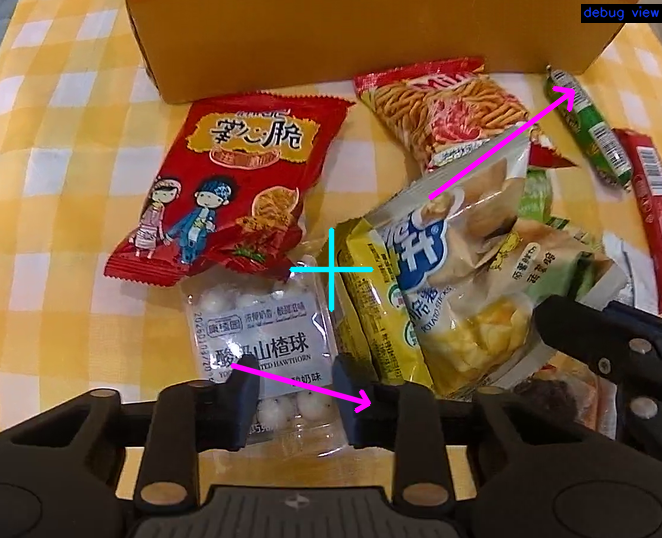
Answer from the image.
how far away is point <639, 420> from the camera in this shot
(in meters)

0.076

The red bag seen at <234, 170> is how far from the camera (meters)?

0.189

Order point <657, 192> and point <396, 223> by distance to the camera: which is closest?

point <396, 223>

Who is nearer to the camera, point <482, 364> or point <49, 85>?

point <482, 364>

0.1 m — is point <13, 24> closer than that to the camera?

no

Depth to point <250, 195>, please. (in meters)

0.180

